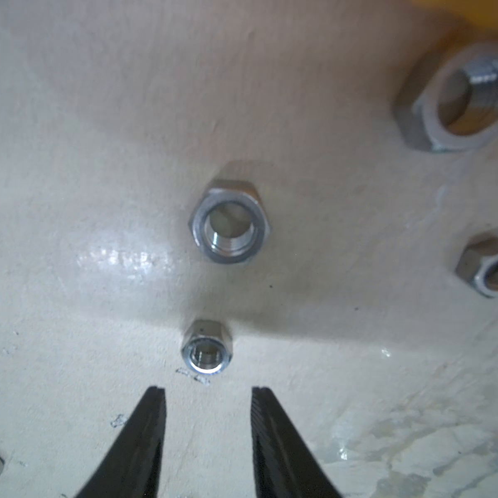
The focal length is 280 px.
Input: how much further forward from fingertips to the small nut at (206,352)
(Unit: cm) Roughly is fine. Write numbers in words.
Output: Two centimetres.
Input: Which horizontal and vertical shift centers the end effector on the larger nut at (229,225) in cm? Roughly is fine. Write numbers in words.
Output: Right one centimetre, up five centimetres.
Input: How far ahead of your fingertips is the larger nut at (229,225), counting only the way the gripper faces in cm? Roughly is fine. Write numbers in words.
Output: Three centimetres.
